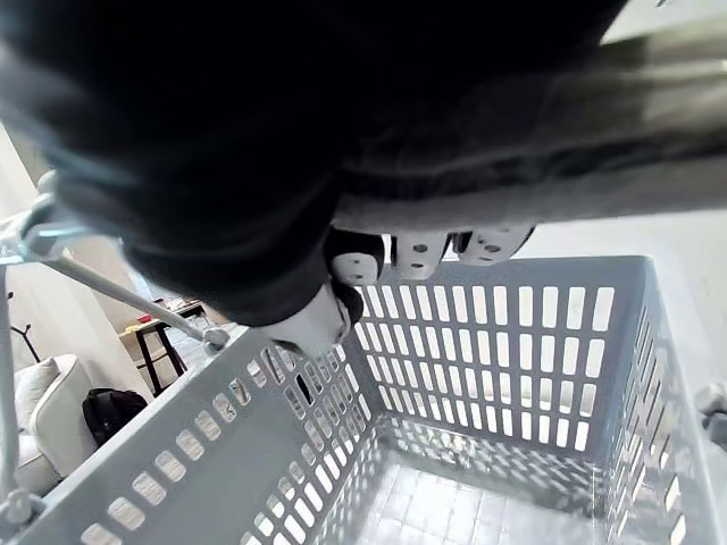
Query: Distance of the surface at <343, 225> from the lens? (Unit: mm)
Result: 73 mm.
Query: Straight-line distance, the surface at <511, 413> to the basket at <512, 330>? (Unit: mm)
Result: They're about 86 mm apart.
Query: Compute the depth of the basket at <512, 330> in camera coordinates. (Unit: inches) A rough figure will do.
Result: 10 in from the camera.
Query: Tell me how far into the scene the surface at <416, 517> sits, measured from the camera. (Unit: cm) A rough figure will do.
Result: About 31 cm from the camera.
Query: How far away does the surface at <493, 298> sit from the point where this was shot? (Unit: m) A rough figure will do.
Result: I'd estimate 0.25 m.
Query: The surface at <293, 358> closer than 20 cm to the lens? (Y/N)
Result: N.
